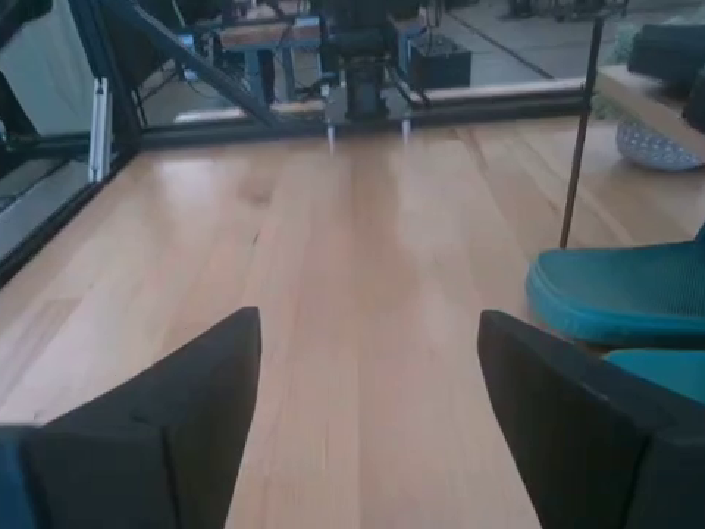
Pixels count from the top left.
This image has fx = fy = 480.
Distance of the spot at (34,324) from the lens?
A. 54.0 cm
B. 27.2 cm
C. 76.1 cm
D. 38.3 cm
D. 38.3 cm

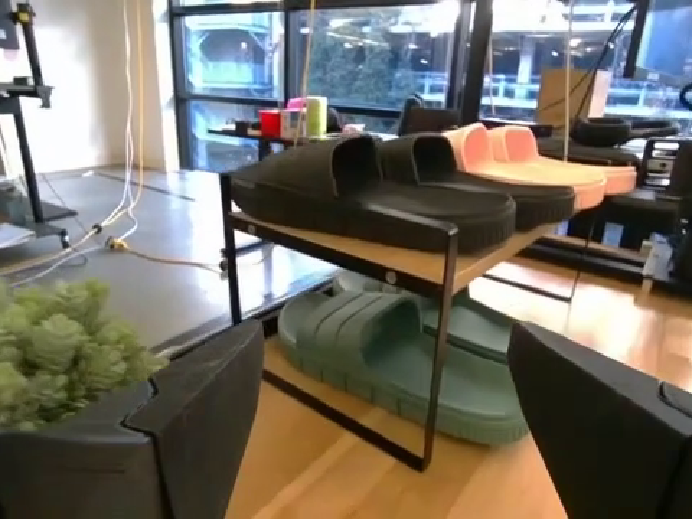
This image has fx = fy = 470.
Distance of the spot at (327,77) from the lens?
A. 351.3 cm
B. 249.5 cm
A. 351.3 cm

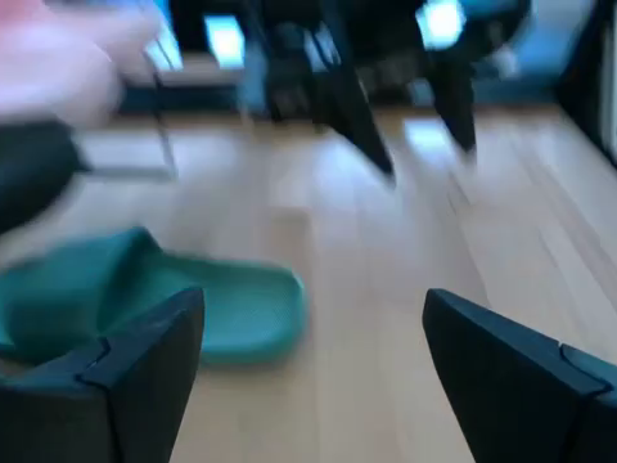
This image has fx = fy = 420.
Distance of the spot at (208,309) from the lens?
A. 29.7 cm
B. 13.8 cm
A. 29.7 cm

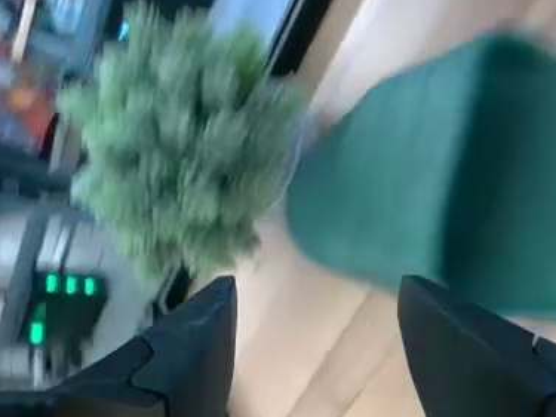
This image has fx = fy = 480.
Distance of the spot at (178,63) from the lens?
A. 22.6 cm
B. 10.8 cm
A. 22.6 cm

